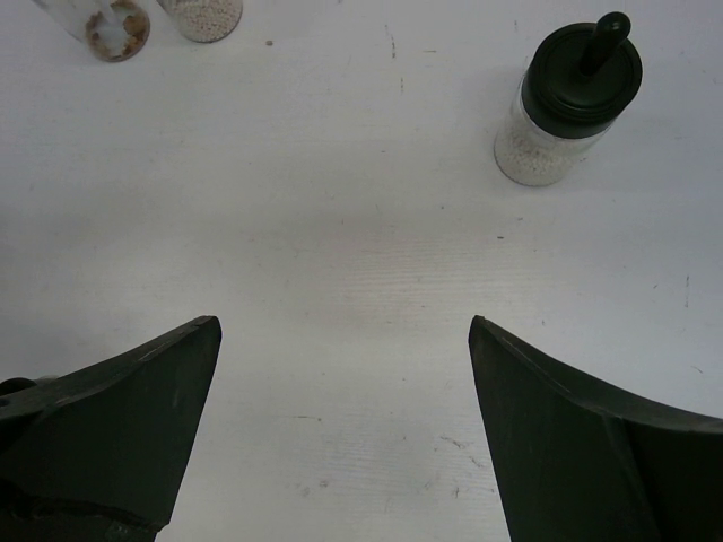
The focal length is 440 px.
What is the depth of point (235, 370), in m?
0.357
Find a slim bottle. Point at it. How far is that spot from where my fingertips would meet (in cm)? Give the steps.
Where the fingertips would meet: pixel (343, 327), depth: about 14.9 cm
Slim bottle: pixel (583, 78), depth: about 24.9 cm
Ahead = object depth - fingertip depth = 24.9 - 14.9 = 10.0 cm
Right of the fingertips: about 13.2 cm
Down from the fingertips: about -13.0 cm
Distance = sqrt(ahead^2 + right^2 + down^2) = sqrt(10.0^2 + 13.2^2 + (-13.0)^2) = 21.1 cm
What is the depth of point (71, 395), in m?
0.079
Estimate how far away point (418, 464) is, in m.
0.333
